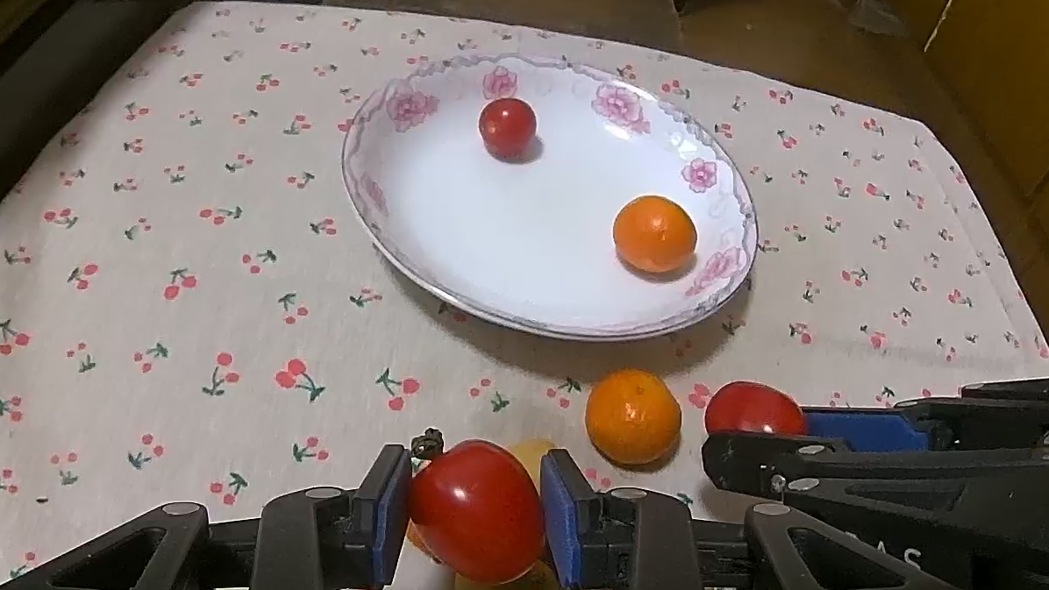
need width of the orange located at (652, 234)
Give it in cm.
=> 3.6 centimetres.
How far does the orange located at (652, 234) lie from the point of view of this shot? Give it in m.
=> 0.264 metres.
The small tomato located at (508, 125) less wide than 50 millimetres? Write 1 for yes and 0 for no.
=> 1
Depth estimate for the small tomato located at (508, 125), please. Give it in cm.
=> 30.3 centimetres.
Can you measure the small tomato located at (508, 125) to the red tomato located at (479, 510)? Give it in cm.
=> 21.3 centimetres.
